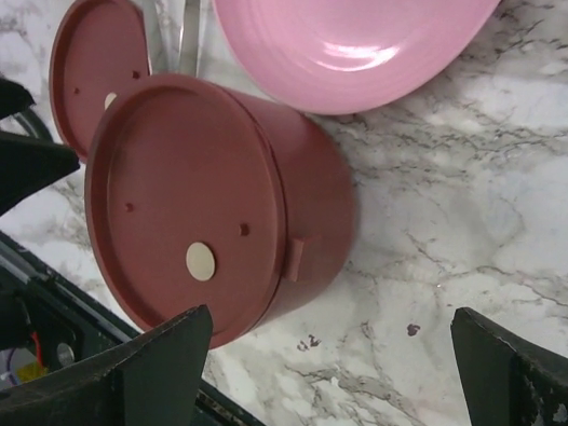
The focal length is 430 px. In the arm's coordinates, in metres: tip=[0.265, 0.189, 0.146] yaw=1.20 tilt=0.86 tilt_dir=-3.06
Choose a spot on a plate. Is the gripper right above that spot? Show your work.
Plate: pixel (325, 56)
Going straight down, the gripper lands at: (434, 269)
Error right in the image ≈ -0.069 m
Error up in the image ≈ 0.136 m
Image right, in the arm's axes = (cos(yaw), sin(yaw)) = (cos(1.20), sin(1.20)) = (0.362, 0.932)
Image up, in the arm's axes = (-sin(yaw), cos(yaw)) = (-0.932, 0.362)
Move = error right * image right + error up * image up = -0.069 * (0.362, 0.932) + 0.136 * (-0.932, 0.362) = (-0.152, -0.015) m
Target = tip + move = (0.265, 0.189) + (-0.152, -0.015) = (0.113, 0.174) m
Distance to move = sqrt((-0.152)^2 + (-0.015)^2) = 0.153 m
Lined up (within 0.02 m)? 0.153 >= 0.02, so no
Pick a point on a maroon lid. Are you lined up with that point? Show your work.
Maroon lid: pixel (99, 45)
Going straight down, the gripper lands at: (434, 269)
Error right in the image ≈ -0.295 m
Error up in the image ≈ 0.184 m
Image right, in the arm's axes = (cos(yaw), sin(yaw)) = (cos(1.20), sin(1.20)) = (0.362, 0.932)
Image up, in the arm's axes = (-sin(yaw), cos(yaw)) = (-0.932, 0.362)
Move = error right * image right + error up * image up = -0.295 * (0.362, 0.932) + 0.184 * (-0.932, 0.362) = (-0.278, -0.208) m
Target = tip + move = (0.265, 0.189) + (-0.278, -0.208) = (-0.013, -0.019) m
Distance to move = sqrt((-0.278)^2 + (-0.208)^2) = 0.347 m
Lined up (within 0.02 m)? 0.347 >= 0.02, so no
